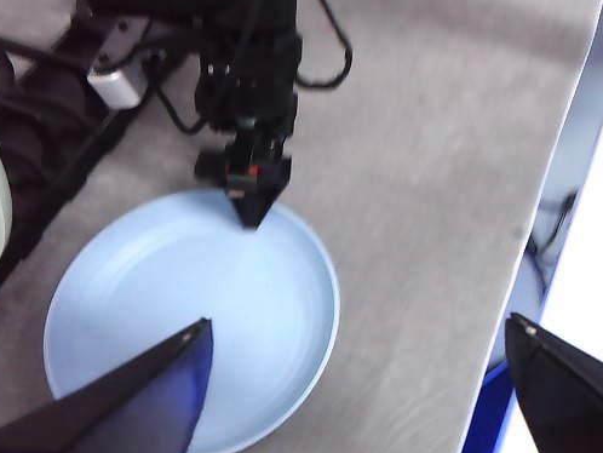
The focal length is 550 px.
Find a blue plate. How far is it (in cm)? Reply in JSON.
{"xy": [177, 262], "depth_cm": 42.3}
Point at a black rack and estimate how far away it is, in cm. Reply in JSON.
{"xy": [51, 128], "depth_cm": 42.9}
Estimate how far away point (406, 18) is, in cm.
57.4
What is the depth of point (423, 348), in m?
0.397
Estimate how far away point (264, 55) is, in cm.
34.7
